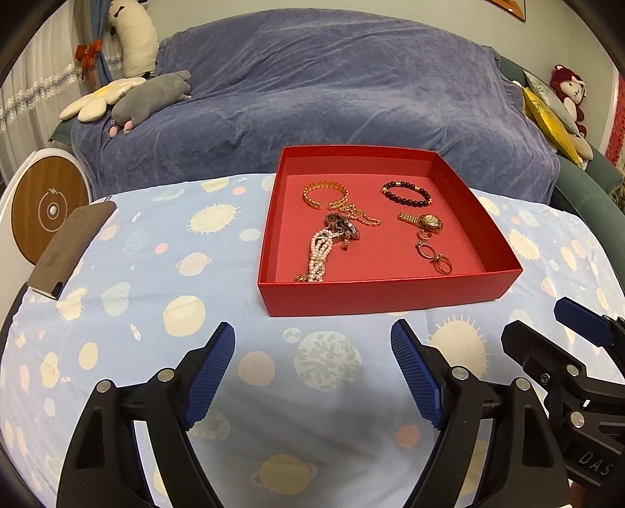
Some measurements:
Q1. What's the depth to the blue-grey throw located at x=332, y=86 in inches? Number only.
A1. 31.6

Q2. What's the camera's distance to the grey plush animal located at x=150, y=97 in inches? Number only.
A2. 26.7

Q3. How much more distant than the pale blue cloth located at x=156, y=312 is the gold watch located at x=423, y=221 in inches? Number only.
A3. 2.5

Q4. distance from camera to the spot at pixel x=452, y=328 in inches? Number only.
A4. 7.5

